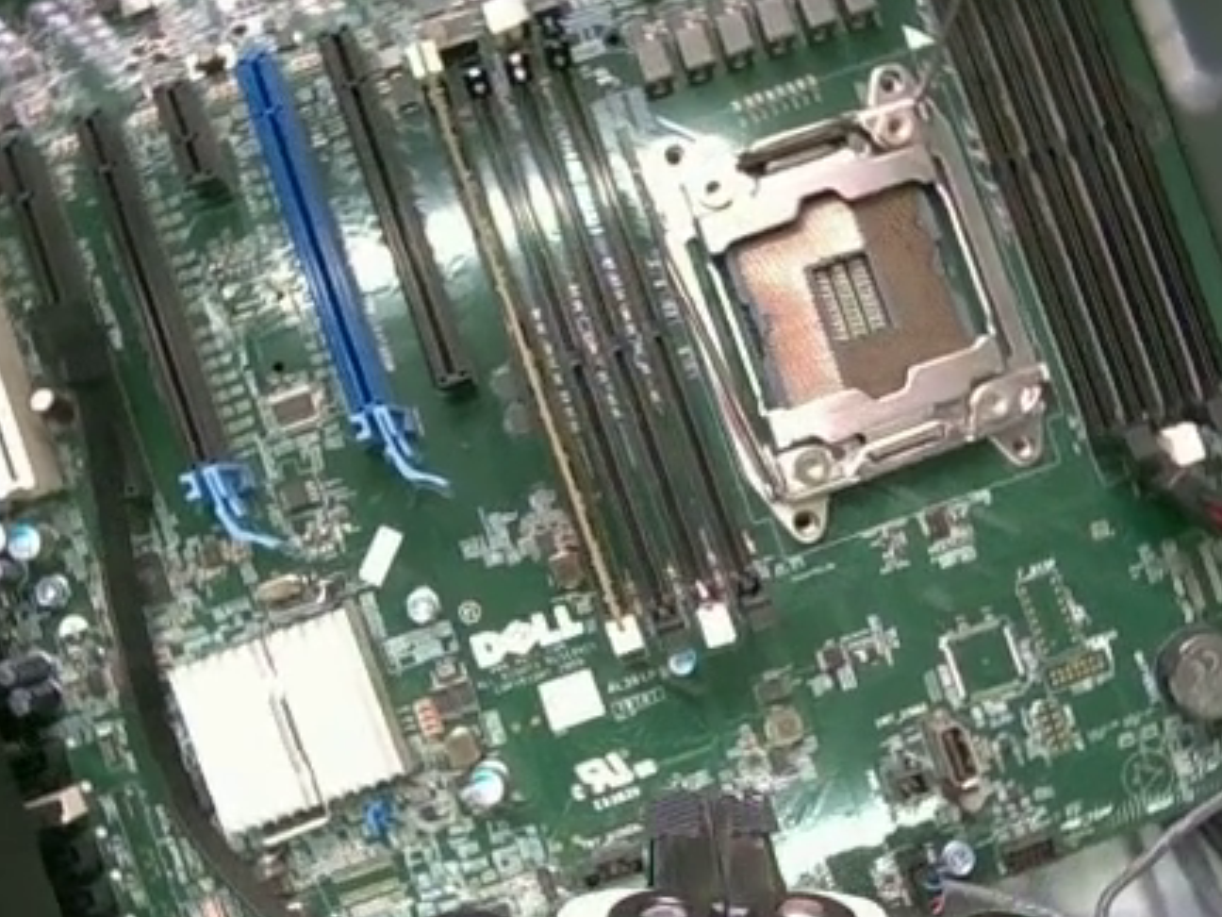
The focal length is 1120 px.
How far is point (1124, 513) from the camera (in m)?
0.270
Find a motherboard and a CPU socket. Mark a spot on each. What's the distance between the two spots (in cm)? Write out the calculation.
Motherboard: at (646, 335), depth ≈ 26.4 cm
CPU socket: at (850, 295), depth ≈ 26.8 cm
Gap across the image ≈ 5.0 cm
Depth gap = 26.8 − 26.4 = 0.4 cm
Distance = √(gap across the image² + depth gap²) = √(5.0² + 0.4²) = 5.0 cm
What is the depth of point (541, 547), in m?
0.267
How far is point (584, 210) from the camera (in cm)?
26.9
